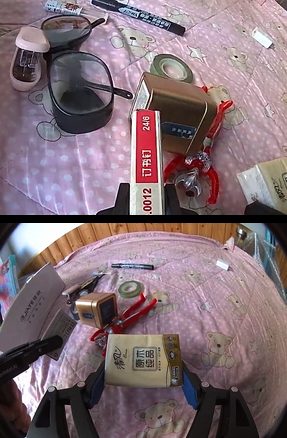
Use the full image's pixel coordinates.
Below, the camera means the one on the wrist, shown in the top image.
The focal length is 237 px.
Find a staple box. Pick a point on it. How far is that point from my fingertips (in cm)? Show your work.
Where the fingertips would meet: pixel (145, 191), depth ≈ 13.1 cm
Staple box: pixel (146, 173), depth ≈ 10.3 cm
Forward = object depth - fingertip depth = 10.3 - 13.1 = -2.8 cm
Right of the fingertips ≈ 0.1 cm
Down from the fingertips ≈ -1.6 cm
Distance = √(forward² + right² + down²) = √((-2.8)² + 0.1² + (-1.6)²) = 3.2 cm
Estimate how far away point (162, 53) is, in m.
0.269
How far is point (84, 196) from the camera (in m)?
0.152
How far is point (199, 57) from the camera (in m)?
0.294
